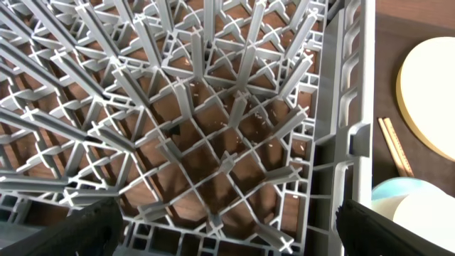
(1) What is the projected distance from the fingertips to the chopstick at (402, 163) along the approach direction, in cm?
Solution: 16.3 cm
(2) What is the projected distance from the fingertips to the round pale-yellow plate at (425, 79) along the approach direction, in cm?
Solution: 23.7 cm
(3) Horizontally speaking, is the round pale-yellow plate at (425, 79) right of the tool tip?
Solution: yes
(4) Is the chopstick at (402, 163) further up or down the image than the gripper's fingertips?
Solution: up
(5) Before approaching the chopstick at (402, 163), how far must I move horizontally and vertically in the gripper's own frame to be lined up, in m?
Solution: 0.213 m right, 0.091 m down
